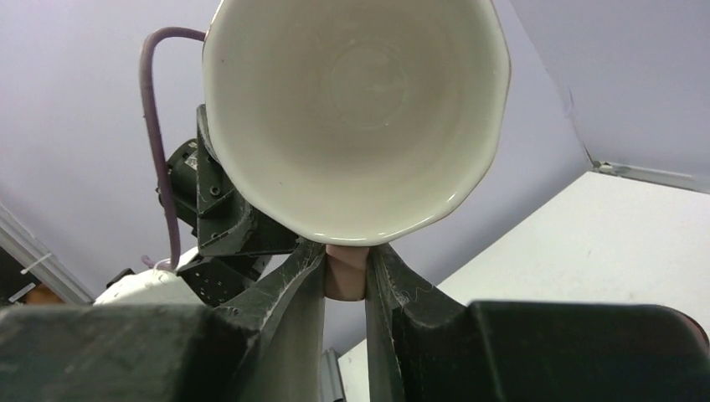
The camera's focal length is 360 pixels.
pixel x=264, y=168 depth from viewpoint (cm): 10.8
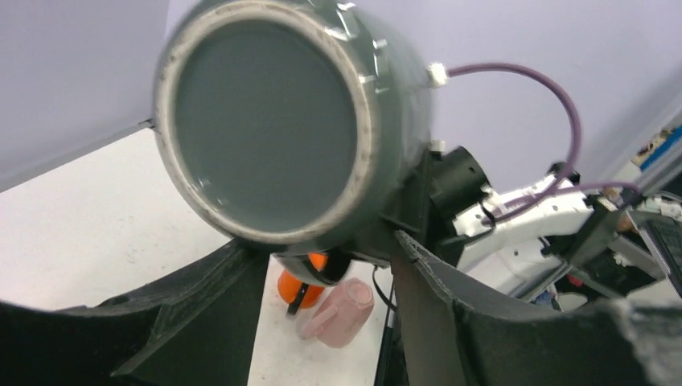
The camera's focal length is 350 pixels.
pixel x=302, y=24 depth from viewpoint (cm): 9.0
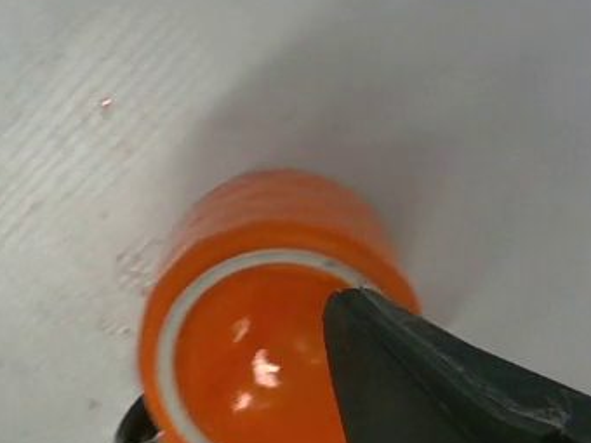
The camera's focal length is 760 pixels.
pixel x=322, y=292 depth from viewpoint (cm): 20.9
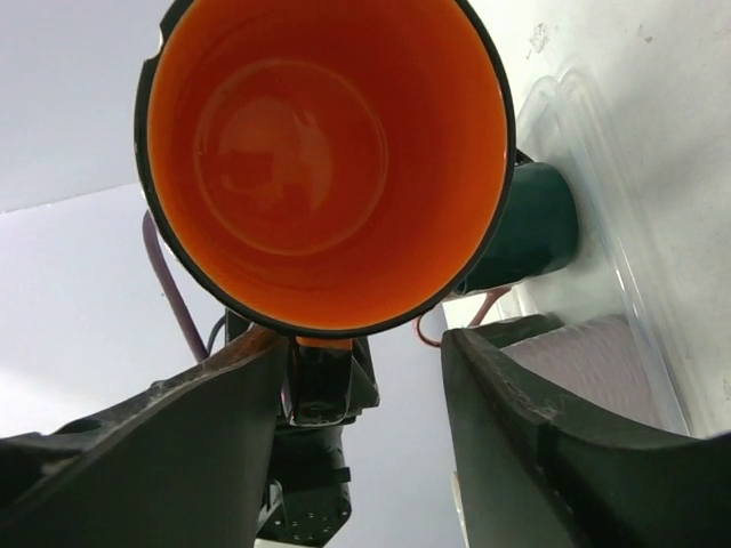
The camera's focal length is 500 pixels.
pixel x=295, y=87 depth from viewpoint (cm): 14.5
